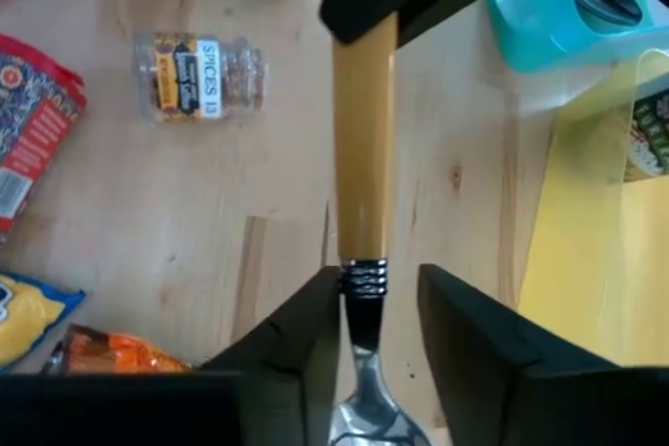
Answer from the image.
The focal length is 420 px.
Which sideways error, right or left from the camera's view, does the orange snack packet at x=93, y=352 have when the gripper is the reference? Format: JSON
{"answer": "left"}
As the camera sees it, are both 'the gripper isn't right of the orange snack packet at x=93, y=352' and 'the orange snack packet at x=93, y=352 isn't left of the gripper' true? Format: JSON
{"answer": "no"}
